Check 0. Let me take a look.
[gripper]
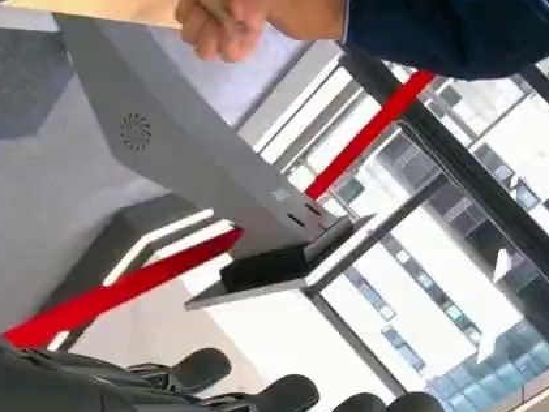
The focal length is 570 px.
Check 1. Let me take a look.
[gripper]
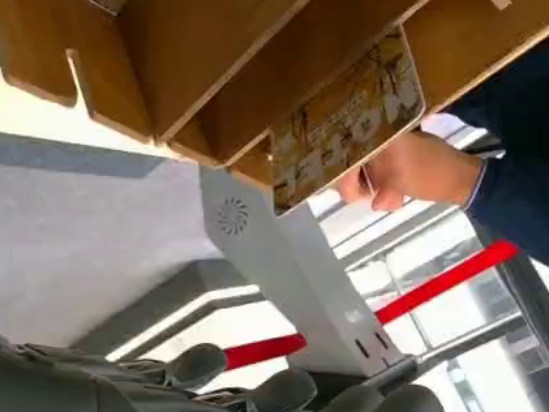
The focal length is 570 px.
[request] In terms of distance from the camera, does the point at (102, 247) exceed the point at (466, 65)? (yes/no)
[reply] Yes
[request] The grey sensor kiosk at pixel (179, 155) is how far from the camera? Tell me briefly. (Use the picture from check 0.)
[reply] About 1.24 m from the camera.
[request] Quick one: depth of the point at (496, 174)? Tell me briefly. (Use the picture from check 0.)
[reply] Estimated at 3.08 m.
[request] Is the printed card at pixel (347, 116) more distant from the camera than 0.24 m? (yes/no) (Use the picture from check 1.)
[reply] No
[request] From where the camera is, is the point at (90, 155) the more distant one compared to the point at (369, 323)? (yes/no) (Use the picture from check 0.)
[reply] No
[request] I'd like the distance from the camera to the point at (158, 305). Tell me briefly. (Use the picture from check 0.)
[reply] Estimated at 3.01 m.
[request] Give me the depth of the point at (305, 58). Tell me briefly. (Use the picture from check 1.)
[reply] About 0.17 m from the camera.
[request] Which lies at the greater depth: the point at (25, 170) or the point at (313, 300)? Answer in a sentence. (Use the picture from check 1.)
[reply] The point at (25, 170), it's more distant.
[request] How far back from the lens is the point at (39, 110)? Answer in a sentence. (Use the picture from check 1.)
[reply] The camera is 0.30 m from the point at (39, 110).
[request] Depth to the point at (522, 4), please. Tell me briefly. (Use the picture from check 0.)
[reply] 0.68 m.
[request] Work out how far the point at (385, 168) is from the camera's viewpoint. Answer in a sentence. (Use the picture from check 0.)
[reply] That's 3.48 m.
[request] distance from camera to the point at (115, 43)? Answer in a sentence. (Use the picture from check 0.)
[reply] The depth is 1.26 m.
